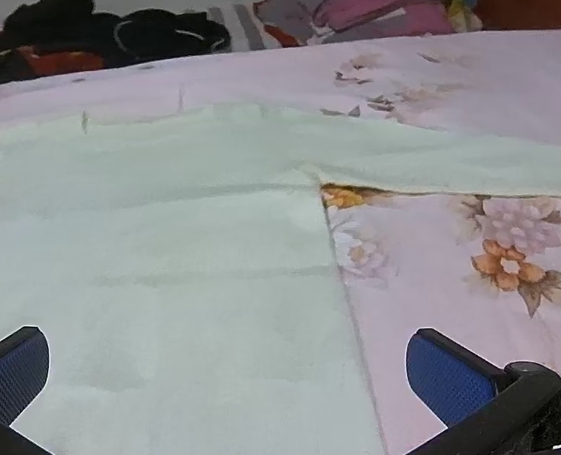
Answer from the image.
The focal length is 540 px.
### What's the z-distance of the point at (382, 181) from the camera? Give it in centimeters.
52.3

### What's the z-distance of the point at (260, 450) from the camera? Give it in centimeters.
29.6

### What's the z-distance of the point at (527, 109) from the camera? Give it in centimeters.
63.9

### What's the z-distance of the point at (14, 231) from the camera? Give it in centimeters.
46.2

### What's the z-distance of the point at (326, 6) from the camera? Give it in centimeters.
156.9

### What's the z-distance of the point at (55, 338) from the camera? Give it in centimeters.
36.1

